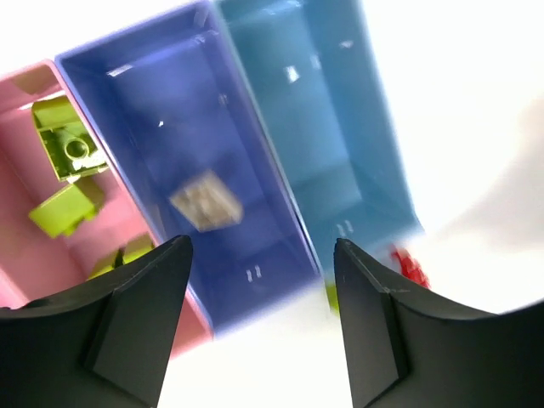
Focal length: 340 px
Relative to the TCP, is the lime green lego seen at [76, 204] off to the right? (Y/N)

N

Would a 0.094 metres advance of the TCP along its approach vector fall short of the lime green lego seen at [76, 204]? (Y/N)

N

How far does the periwinkle bin seen at [159, 91] sit from the gripper fingertips?

0.135 metres

In this image, how far are the gripper's fingertips from the pink bin seen at [40, 265]?

0.135 metres

